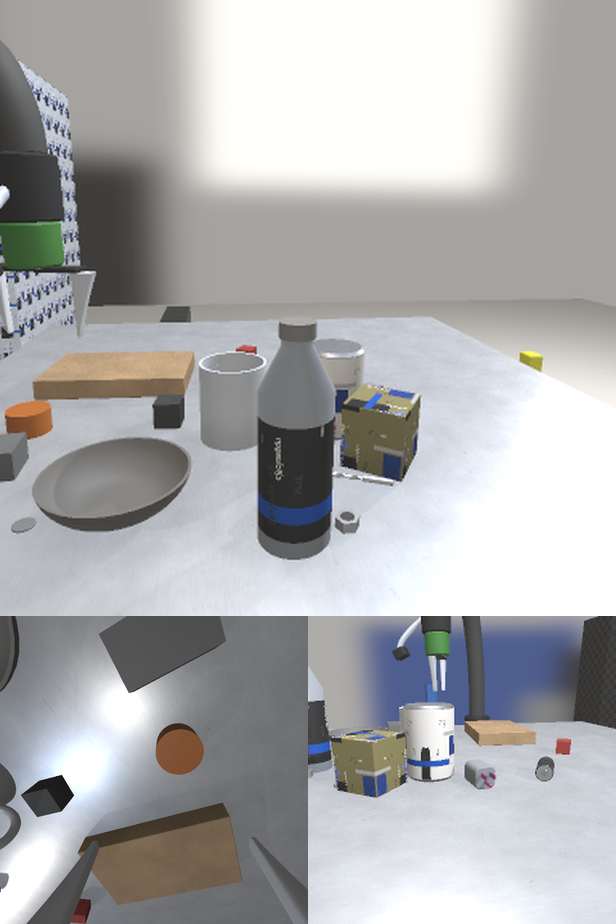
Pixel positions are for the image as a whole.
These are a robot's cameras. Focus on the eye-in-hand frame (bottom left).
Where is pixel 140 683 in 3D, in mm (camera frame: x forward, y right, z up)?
(149, -11, 73)

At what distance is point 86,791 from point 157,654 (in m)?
0.179

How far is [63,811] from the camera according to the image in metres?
0.252

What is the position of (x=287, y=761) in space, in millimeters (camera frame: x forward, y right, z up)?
(205, 163, 10)

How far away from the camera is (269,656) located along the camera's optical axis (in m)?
0.160

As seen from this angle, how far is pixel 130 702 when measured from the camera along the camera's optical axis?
0.605 ft

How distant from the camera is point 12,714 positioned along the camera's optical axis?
0.196 meters

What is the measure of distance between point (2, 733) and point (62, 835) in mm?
159

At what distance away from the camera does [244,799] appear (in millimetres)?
231

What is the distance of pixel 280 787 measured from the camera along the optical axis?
221mm

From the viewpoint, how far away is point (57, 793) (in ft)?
0.690

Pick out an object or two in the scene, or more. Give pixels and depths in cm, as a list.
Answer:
- box (167, 856): 24.2 cm
- cube (82, 911): 32.7 cm
- block (160, 641): 13.5 cm
- cylinder (179, 749): 17.4 cm

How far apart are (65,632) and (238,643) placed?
0.157 meters

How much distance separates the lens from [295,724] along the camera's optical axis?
186 millimetres
